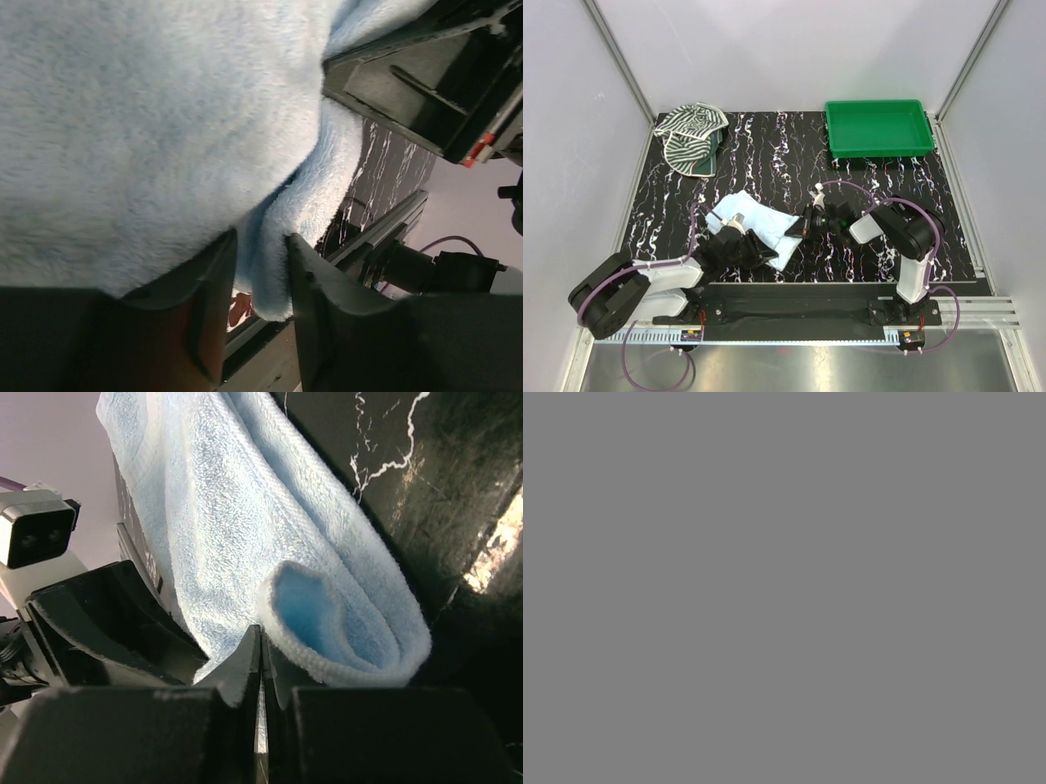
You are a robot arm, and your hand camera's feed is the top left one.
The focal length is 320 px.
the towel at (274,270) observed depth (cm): 14.0
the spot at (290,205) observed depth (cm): 14.1
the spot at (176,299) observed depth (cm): 6.9
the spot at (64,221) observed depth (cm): 8.7
